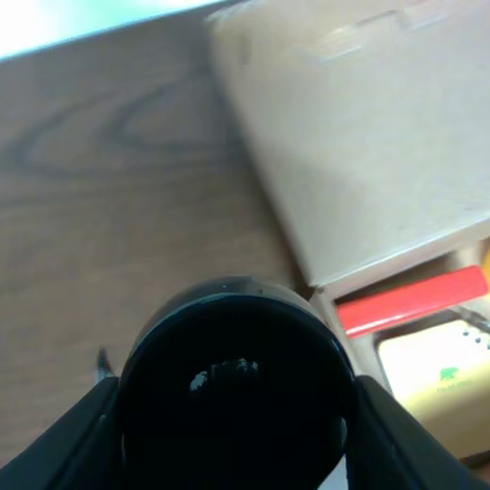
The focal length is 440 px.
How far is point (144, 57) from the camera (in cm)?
37.8
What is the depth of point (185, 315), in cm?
8.3
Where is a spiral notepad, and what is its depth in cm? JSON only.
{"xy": [445, 362], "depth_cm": 29.2}
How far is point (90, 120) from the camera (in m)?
0.363
